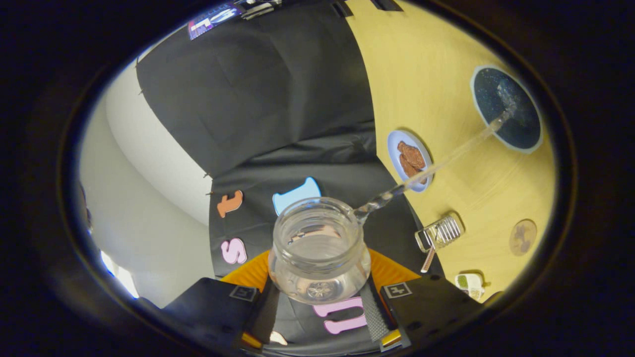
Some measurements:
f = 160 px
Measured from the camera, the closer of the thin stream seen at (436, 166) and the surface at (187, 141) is the thin stream seen at (436, 166).
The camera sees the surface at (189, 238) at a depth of 1945 millimeters.
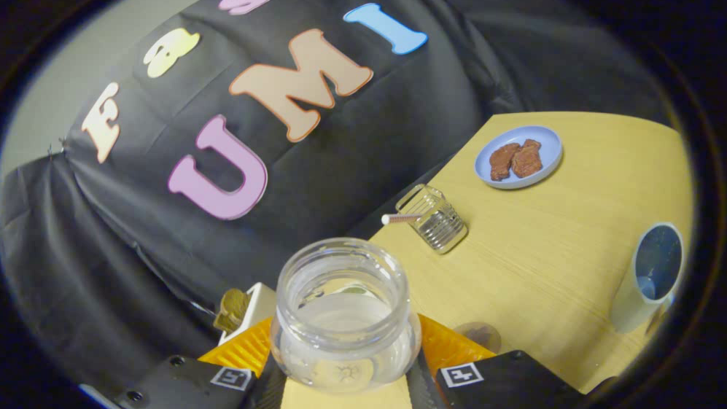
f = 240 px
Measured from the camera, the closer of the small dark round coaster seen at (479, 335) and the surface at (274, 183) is the small dark round coaster seen at (479, 335).
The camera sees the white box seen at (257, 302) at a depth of 370 millimeters.
